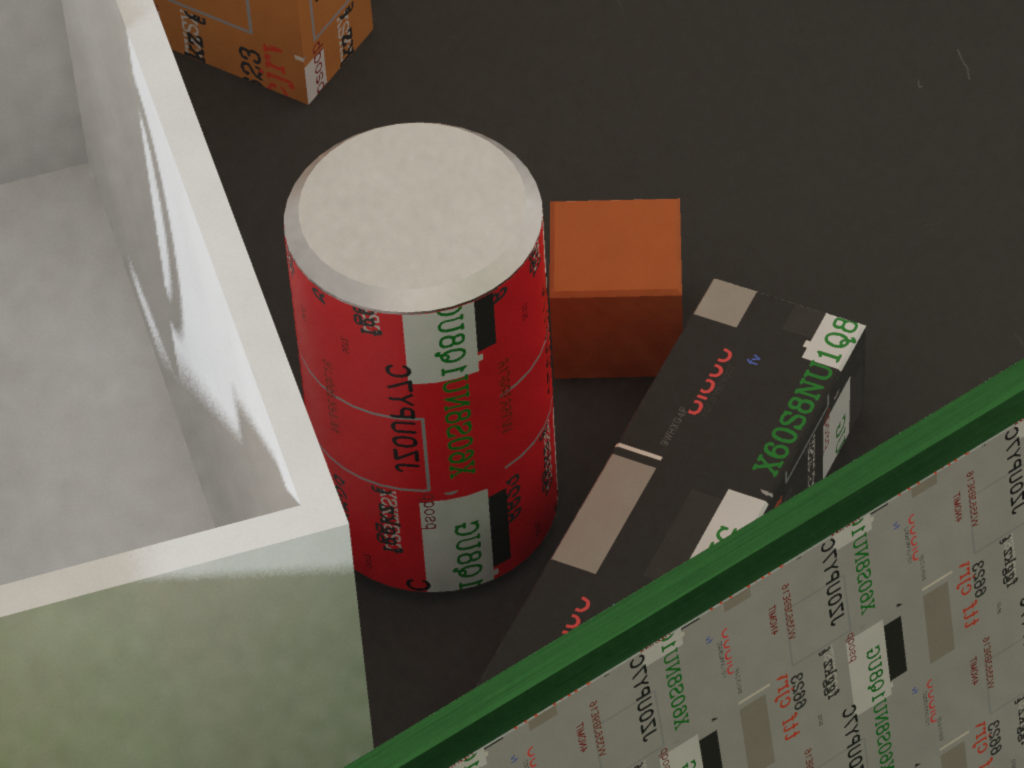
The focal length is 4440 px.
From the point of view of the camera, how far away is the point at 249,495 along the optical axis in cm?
110.6

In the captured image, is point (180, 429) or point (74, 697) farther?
point (180, 429)

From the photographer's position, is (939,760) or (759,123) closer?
(939,760)

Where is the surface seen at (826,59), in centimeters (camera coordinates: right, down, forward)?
(9.4, -9.7, 132.8)

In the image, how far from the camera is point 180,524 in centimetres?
121.6

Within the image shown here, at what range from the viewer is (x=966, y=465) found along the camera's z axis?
0.974 meters

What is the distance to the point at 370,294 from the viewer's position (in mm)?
1111

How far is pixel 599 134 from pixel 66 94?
15.7 cm

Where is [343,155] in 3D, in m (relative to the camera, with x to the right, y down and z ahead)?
(-0.043, -0.059, 1.141)

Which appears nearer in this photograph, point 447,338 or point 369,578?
point 447,338

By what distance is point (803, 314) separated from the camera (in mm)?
1215

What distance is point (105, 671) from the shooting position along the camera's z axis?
3.315 feet

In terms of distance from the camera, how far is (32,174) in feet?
4.279

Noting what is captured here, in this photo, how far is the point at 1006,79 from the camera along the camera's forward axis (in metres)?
1.319

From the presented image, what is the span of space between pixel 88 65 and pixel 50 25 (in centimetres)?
4.0

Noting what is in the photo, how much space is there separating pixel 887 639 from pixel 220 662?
15.4cm

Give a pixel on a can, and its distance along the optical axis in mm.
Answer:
(427,351), 1122 mm

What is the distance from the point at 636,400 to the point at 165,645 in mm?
265
